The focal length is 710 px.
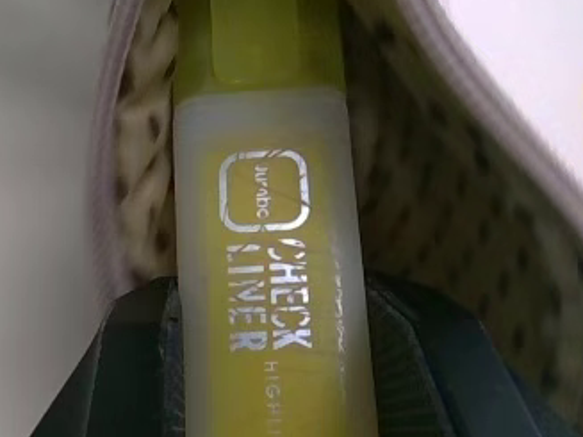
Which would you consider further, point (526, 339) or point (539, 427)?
point (526, 339)

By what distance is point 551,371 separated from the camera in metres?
0.102

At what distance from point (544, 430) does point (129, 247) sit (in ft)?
0.192

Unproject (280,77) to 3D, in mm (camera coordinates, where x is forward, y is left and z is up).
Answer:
(98, 2, 19)

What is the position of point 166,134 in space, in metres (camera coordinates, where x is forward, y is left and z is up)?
(0.101, 0.018, 0.012)

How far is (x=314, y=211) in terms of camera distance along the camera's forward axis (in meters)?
0.093

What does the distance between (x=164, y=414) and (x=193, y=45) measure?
0.054 meters

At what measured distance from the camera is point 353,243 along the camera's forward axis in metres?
0.092

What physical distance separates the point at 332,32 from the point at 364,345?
0.140 ft

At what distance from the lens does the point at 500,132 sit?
0.097 m

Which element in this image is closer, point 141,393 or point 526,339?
point 141,393

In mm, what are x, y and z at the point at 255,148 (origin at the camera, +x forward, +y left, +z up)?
(95, 5, 9)

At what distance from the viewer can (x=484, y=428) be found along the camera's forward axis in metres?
0.064

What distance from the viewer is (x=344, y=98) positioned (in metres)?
0.099

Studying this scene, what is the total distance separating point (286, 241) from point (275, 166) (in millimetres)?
10

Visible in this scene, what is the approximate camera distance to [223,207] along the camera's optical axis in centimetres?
9.3

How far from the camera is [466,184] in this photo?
10.3cm

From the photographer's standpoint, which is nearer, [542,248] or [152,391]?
[152,391]

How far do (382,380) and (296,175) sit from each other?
28mm

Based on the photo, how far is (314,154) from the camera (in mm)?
95
